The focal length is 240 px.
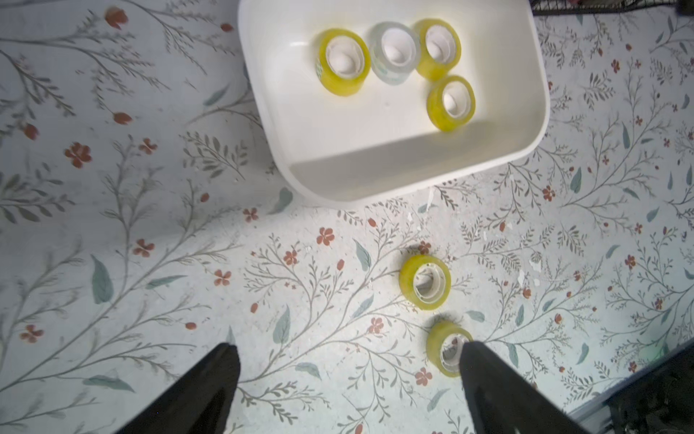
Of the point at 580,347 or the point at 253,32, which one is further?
the point at 580,347

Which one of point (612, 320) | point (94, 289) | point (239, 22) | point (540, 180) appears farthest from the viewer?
point (612, 320)

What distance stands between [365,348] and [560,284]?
255 mm

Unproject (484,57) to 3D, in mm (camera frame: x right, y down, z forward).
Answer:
(145, -156, 255)

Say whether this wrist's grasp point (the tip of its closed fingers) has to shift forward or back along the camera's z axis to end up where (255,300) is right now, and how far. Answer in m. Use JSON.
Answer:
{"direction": "forward", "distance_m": 0.116}

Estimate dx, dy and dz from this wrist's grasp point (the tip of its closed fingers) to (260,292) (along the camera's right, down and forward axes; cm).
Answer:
(-7.5, 1.2, 11.7)

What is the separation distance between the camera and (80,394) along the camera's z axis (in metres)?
0.180

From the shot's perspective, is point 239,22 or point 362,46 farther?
point 362,46

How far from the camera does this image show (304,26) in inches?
8.34

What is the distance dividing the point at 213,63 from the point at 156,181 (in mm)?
105

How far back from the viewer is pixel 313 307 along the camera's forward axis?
22.4cm

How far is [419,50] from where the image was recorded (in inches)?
9.22

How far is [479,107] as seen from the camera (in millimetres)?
272

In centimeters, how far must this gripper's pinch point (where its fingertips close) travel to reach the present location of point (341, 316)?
14.0

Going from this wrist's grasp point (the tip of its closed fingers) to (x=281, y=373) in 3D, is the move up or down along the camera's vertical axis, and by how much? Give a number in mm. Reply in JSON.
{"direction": "down", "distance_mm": 80}

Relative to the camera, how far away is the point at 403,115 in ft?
0.816

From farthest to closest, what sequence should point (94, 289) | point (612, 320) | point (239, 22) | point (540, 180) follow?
1. point (612, 320)
2. point (540, 180)
3. point (94, 289)
4. point (239, 22)

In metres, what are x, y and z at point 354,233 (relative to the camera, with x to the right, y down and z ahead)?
(0.007, 0.015, 0.236)

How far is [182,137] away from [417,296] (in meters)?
0.244

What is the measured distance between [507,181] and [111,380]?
40.9 cm

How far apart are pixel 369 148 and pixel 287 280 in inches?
5.52

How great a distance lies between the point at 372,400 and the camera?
23.5cm

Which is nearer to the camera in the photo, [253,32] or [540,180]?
[253,32]

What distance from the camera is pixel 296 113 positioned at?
221mm

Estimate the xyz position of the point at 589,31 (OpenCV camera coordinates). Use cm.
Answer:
(32.2, -23.0, 32.2)

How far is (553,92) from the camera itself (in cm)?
30.4

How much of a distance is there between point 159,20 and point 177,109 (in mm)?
69
